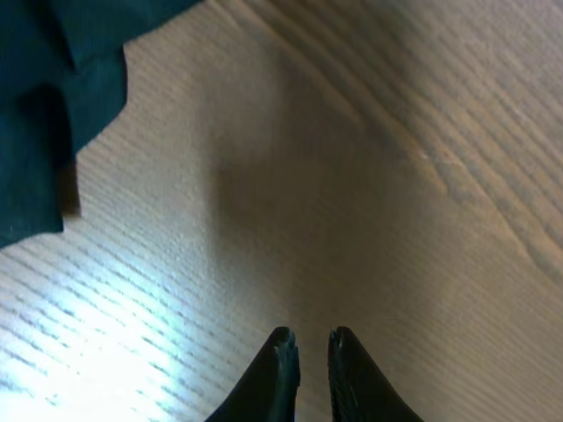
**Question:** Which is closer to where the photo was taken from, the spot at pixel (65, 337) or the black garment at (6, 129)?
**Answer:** black garment at (6, 129)

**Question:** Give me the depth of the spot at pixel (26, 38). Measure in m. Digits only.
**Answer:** 0.14

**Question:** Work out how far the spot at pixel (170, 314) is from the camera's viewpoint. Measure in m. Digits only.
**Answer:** 0.18

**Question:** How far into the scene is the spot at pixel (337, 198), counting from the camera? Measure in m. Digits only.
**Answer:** 0.20

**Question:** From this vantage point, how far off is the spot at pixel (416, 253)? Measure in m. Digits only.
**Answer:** 0.21

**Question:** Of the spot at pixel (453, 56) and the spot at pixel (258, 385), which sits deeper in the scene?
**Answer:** spot at pixel (453, 56)

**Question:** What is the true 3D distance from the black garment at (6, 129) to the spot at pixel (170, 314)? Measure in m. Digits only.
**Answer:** 0.10

